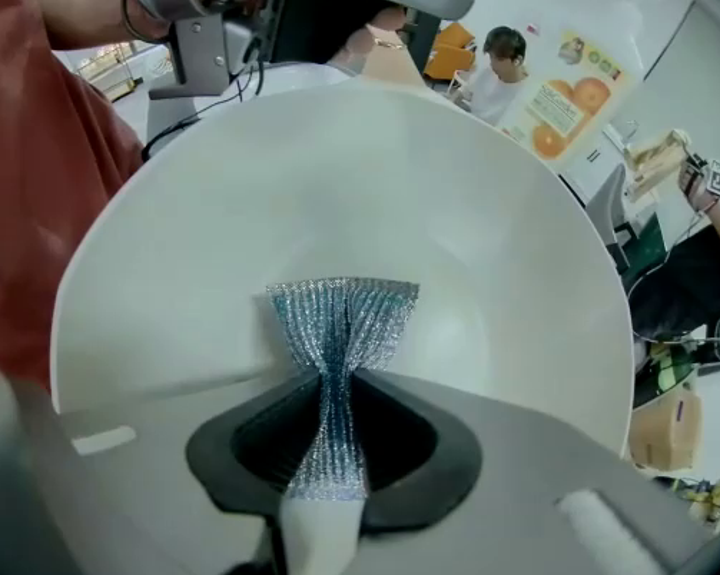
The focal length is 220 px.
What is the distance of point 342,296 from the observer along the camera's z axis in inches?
4.33

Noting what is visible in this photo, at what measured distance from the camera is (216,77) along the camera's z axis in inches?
3.02

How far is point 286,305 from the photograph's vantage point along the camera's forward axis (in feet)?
0.346

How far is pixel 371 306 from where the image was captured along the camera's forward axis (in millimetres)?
111

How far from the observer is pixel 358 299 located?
11.1 centimetres

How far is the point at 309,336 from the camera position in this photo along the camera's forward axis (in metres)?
0.107

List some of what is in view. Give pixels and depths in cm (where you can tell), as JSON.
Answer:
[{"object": "pan", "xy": [481, 225]}, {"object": "scrubber", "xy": [341, 313], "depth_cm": 10.9}]

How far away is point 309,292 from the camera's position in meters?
0.108
